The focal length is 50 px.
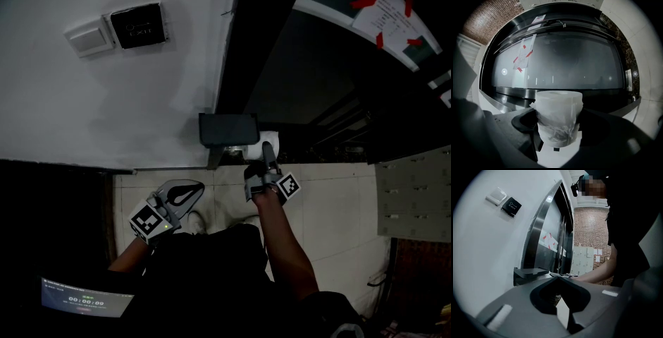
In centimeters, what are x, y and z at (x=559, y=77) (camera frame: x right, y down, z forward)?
(0.8, -5.6, 40.7)

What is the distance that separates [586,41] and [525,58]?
2.287ft

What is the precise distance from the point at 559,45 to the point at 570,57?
0.178 meters

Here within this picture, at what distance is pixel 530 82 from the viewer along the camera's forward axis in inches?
17.05

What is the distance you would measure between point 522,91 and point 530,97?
0.320 feet

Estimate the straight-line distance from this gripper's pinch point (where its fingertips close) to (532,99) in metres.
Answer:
0.387

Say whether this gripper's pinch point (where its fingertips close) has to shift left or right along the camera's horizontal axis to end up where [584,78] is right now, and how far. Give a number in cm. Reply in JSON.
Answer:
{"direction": "right", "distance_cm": 22.1}

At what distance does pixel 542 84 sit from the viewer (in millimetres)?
419

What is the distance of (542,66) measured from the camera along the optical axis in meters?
0.426

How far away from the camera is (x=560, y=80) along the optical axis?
40.5 cm

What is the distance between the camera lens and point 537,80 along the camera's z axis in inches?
16.76

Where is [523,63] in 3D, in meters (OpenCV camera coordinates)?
(-0.376, -0.219, 0.450)

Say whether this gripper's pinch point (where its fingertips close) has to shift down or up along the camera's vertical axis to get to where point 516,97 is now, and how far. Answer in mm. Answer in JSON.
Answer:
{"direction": "down", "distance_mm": 86}

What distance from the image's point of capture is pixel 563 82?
0.402m

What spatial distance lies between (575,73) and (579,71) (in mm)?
35

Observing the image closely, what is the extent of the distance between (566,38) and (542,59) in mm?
342

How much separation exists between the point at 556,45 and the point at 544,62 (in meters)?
0.218

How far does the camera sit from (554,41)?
42.6 cm

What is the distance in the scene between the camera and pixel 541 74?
1.394 feet

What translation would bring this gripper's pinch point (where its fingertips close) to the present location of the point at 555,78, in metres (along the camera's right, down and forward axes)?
(-0.020, -0.098, 0.304)

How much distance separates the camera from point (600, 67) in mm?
371

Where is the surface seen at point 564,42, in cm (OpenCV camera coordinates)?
(5.7, -42.2, 41.5)
